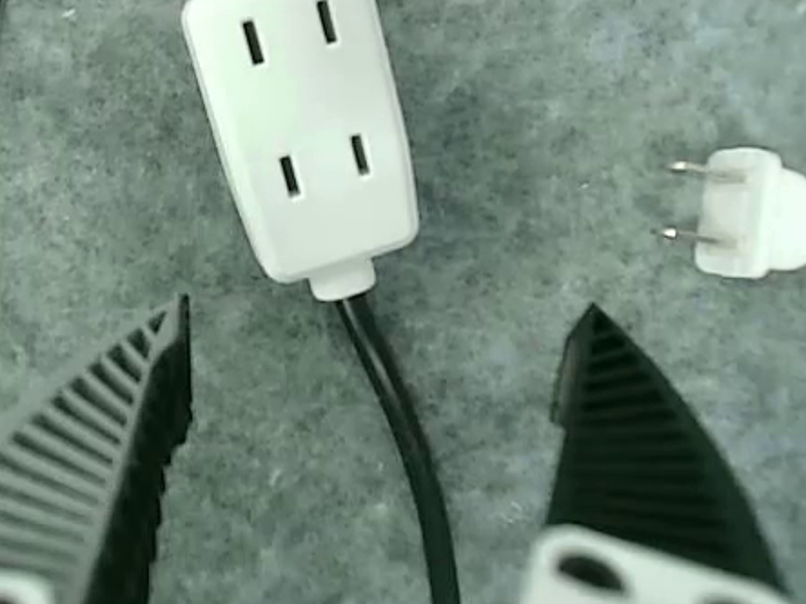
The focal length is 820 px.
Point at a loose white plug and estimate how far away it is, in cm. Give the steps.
Position in the image: (741, 213)
Endpoints: (763, 148), (781, 270)
Size in the image = sqrt((781 - 763)^2 + (270 - 148)^2) = 123 px
True size: about 2.3 cm
Distance from the camera = focal length * true size / size in the image = 820 * 2.3 / 123 = 15.3 cm
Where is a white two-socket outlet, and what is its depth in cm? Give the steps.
Position in the image: (304, 127)
Endpoints: (219, 159), (400, 109)
Size in the image = sqrt((400 - 219)^2 + (159 - 109)^2) = 188 px
True size: about 3.0 cm
Distance from the camera = focal length * true size / size in the image = 820 * 3.0 / 188 = 13.1 cm
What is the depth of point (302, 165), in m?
0.131
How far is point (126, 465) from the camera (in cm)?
8.6
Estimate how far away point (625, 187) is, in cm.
16.1
